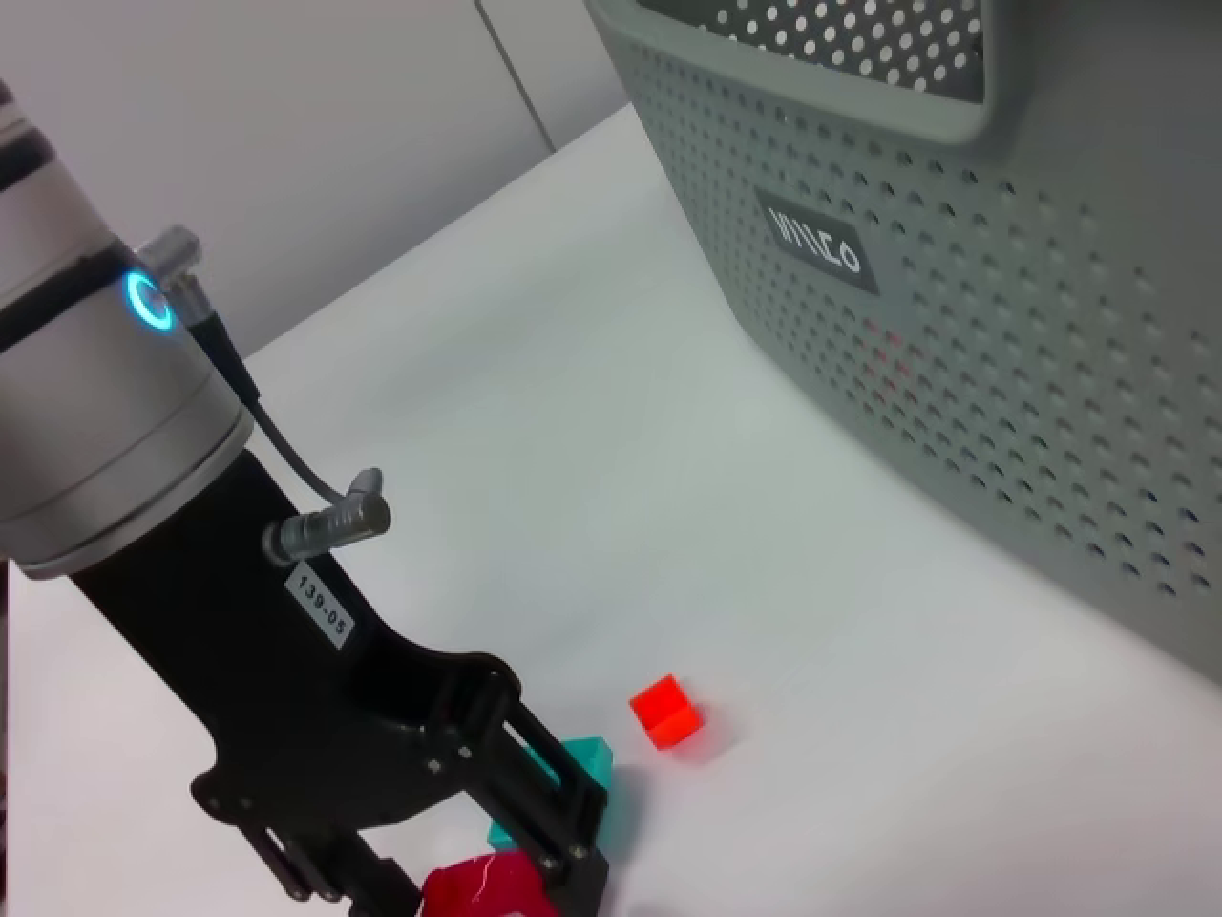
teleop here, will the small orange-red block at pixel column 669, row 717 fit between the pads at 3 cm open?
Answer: Yes.
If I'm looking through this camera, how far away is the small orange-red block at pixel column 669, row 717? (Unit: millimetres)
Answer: 331 mm.
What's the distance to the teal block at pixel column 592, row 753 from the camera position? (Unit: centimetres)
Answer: 33.4 cm.
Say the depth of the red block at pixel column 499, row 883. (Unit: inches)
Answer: 12.5 in.
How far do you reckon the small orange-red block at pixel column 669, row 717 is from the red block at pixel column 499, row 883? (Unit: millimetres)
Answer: 64 mm.
